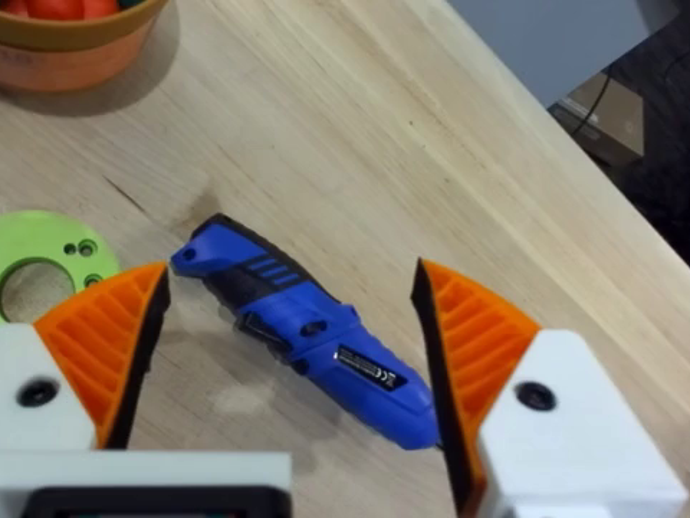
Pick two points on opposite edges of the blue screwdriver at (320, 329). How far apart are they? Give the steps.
True size ≈ 4.7 cm
Edges: (291, 367), (342, 303)
Apparent size = sqrt((342 - 291)^2 + (367 - 303)^2) = 82 px
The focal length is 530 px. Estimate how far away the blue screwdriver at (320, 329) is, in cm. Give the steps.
Depth = focal length * true size / apparent size = 530 * 4.7 / 82 = 30.4 cm
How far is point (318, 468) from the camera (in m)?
0.334
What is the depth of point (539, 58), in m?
0.923
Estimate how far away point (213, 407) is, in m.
0.316
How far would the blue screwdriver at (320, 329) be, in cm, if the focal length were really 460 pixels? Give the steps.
Depth = focal length * true size / apparent size = 460 * 4.7 / 82 = 26.4 cm
